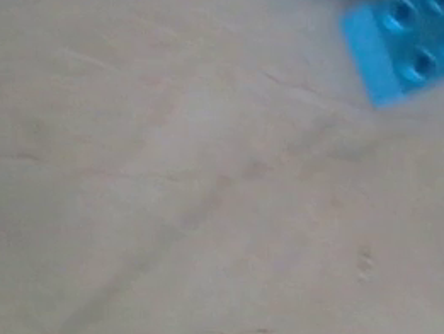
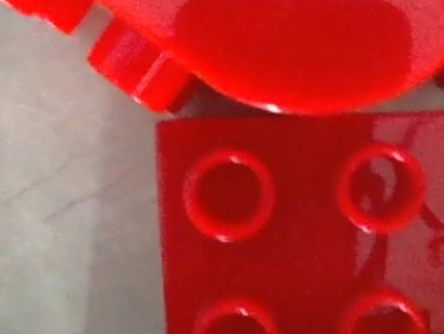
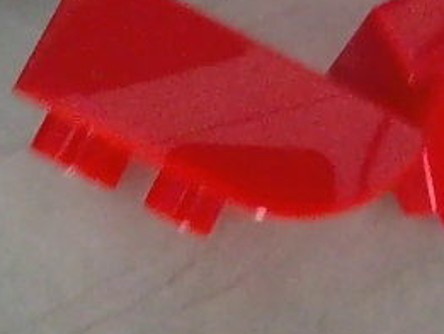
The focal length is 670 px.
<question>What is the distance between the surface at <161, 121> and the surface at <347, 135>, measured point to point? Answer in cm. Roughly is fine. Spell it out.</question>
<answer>two centimetres</answer>
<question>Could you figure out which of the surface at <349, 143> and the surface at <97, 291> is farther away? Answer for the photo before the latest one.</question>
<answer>the surface at <97, 291></answer>
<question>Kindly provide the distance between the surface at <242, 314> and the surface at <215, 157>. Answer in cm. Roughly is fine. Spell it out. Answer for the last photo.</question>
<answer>four centimetres</answer>
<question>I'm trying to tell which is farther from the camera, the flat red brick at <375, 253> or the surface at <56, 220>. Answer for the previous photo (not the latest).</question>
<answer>the surface at <56, 220></answer>
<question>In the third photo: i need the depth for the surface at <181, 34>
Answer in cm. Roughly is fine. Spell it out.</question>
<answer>eight centimetres</answer>
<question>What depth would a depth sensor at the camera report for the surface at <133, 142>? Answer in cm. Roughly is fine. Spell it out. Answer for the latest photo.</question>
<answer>eight centimetres</answer>
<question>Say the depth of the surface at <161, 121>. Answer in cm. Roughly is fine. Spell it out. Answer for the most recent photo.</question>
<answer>eight centimetres</answer>
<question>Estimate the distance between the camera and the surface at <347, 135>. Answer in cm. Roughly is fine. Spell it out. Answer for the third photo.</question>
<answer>eight centimetres</answer>
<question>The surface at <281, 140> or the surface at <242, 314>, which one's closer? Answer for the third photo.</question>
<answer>the surface at <281, 140></answer>
